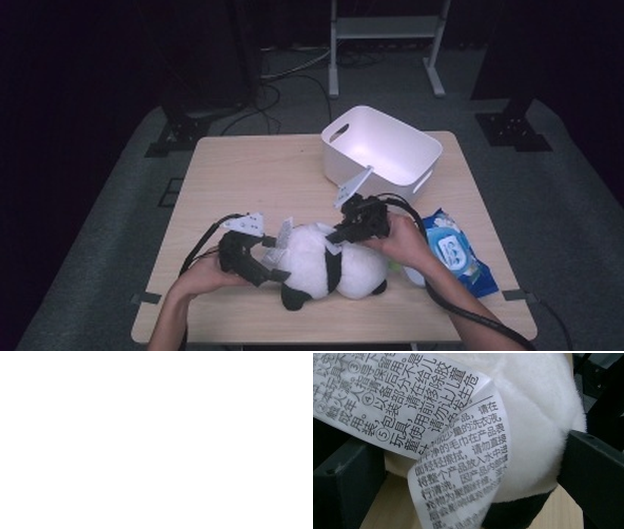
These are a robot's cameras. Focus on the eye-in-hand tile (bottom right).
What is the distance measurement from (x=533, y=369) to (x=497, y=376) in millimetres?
15

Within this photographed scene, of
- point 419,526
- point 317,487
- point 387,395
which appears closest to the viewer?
point 317,487

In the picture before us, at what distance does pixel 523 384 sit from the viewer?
83mm

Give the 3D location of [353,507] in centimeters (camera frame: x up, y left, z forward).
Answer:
(-2.1, 3.6, 7.0)

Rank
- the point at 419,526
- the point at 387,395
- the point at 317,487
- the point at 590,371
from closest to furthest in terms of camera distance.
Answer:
the point at 317,487, the point at 387,395, the point at 419,526, the point at 590,371

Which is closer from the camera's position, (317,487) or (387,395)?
(317,487)

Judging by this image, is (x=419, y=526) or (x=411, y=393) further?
(x=419, y=526)

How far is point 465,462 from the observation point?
7.0 centimetres

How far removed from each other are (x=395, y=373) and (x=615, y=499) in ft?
0.259

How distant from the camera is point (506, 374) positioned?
8.2 cm

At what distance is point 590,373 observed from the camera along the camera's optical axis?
4.595ft

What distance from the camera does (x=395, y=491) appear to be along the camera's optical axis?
17.5 cm

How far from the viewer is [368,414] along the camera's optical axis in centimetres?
7.5

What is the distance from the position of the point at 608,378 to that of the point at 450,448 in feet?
5.126

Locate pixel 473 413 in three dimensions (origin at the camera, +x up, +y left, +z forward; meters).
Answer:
(0.009, -0.002, 0.072)

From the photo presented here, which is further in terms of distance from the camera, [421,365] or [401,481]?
[401,481]

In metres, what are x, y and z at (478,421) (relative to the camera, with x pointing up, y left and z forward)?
(0.006, -0.003, 0.072)

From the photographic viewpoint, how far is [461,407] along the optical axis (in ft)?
0.242

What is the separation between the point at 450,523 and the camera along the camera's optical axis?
72mm

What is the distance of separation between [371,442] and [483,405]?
1.55 inches

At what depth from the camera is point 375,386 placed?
0.078 meters

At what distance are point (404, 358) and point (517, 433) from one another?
1.86 inches

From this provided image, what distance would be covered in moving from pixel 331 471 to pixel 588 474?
0.083 metres
